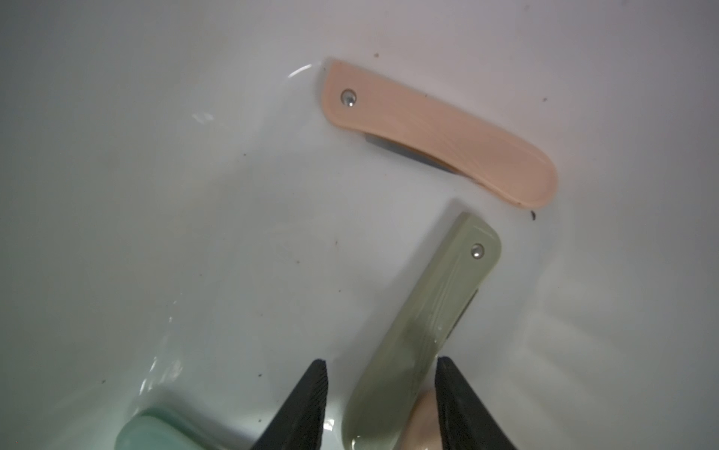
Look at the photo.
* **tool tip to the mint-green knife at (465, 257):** 55 mm
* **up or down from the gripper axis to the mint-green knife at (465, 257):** up
